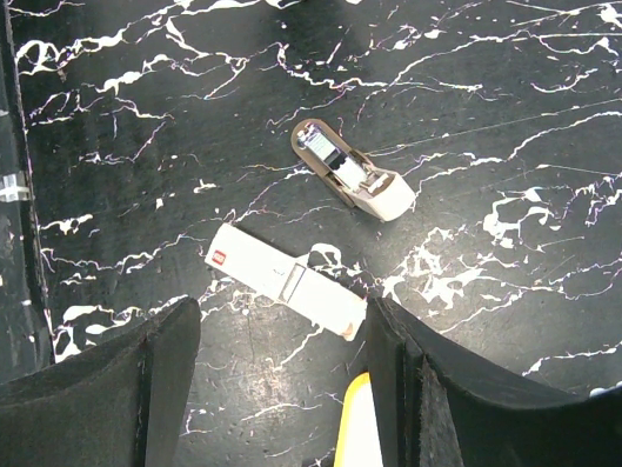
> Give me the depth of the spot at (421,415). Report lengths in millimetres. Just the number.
83
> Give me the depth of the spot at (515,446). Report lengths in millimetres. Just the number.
50
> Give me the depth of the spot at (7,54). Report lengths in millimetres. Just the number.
358
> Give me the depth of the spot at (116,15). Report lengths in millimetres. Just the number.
347
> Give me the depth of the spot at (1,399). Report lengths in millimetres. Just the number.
66
